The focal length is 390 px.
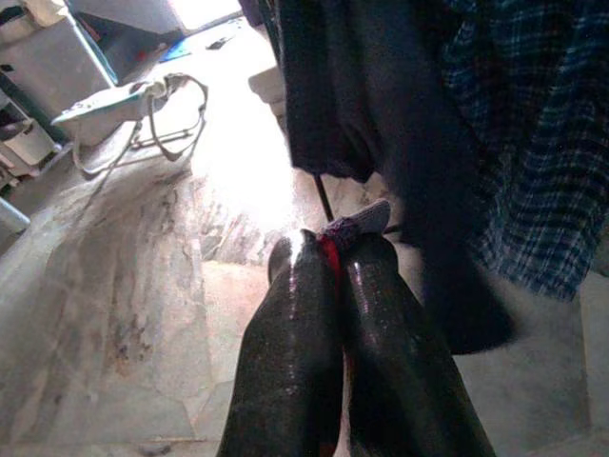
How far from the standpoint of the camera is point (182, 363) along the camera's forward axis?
0.877m

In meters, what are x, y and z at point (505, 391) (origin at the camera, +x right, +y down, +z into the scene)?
(0.334, 0.277, 0.653)

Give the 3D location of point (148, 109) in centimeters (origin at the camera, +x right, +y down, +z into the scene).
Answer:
(-56.3, -41.9, 136.7)

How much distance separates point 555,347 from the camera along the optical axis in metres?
0.678

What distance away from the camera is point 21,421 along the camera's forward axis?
35.27 inches

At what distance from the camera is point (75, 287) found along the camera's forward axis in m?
1.154

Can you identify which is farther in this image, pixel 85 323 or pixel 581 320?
pixel 85 323

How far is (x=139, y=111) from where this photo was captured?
134.1 centimetres

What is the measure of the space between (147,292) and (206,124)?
0.821m

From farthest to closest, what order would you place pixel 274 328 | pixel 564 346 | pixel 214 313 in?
1. pixel 214 313
2. pixel 564 346
3. pixel 274 328

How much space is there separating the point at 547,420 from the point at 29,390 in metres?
1.117

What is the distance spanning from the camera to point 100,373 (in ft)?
3.019

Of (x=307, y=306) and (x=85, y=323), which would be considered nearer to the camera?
(x=307, y=306)

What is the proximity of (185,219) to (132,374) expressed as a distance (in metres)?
0.490

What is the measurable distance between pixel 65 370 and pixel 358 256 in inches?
44.23

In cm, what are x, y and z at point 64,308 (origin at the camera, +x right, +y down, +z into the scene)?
(-69.8, 23.1, 110.5)

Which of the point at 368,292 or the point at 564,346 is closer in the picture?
the point at 368,292

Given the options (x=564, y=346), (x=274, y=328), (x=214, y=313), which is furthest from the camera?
(x=214, y=313)

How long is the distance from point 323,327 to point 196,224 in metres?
1.175

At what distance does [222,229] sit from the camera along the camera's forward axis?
3.723 ft

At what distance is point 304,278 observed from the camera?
0.071m

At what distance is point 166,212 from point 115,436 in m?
0.676

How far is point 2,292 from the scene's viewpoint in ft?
4.076
